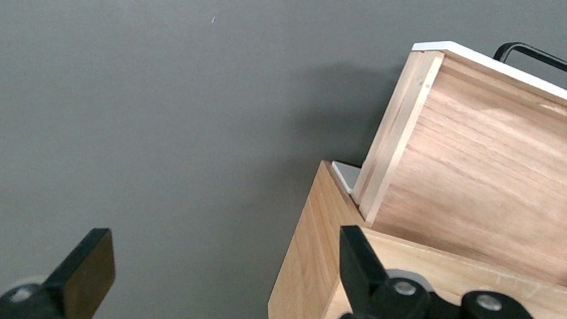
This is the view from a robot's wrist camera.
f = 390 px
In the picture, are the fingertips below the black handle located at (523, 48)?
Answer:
Yes.
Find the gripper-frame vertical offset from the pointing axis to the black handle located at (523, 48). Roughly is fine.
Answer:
Up 10 cm.
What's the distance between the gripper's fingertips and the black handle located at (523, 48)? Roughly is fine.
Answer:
40 cm.
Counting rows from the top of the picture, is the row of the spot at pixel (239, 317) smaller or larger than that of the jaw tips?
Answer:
Larger.
